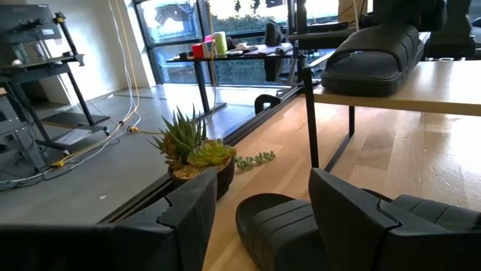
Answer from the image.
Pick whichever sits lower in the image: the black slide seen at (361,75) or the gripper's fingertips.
The gripper's fingertips
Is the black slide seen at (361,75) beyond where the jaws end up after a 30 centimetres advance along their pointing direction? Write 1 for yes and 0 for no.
0
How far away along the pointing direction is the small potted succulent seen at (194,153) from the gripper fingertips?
22.5 centimetres
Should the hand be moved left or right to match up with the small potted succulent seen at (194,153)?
Left
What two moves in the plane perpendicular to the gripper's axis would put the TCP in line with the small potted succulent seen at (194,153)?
8.1 centimetres left / 8.5 centimetres down
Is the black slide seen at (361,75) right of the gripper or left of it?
Right
